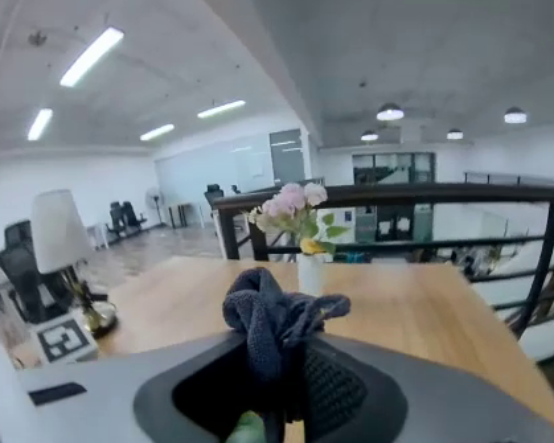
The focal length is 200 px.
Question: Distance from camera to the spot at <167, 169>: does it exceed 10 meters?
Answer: No

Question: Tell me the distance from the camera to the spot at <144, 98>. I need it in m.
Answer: 3.54 meters

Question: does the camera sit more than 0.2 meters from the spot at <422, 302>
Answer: Yes

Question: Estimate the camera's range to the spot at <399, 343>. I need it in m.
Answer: 0.31 meters

